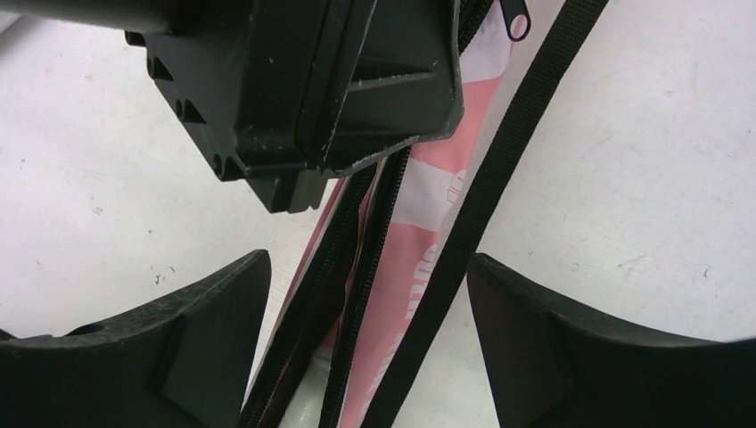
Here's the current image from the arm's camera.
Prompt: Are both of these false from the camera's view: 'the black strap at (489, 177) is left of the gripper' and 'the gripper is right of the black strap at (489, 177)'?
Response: yes

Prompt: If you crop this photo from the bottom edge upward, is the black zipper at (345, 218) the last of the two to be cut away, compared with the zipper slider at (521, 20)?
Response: no

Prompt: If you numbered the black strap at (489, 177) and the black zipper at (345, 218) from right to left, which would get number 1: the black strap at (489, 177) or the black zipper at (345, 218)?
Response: the black strap

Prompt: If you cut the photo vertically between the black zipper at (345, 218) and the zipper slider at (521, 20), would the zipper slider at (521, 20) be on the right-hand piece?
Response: yes

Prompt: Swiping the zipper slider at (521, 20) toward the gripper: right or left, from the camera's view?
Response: left

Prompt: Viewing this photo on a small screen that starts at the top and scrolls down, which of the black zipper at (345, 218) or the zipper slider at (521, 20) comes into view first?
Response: the zipper slider

